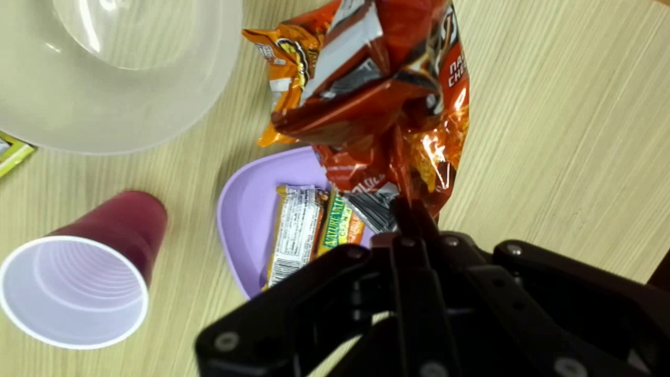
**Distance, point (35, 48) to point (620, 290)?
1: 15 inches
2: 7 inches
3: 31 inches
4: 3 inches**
1

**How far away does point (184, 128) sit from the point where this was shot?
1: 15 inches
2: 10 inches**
2

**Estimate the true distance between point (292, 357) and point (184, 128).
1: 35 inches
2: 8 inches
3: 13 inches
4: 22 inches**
2

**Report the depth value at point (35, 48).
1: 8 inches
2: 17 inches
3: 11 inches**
3

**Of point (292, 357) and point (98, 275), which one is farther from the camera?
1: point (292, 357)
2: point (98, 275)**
2

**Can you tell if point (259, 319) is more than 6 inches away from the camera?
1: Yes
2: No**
2

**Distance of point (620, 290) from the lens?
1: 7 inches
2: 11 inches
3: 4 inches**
3

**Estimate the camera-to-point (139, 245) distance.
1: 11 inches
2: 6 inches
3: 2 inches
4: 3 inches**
1

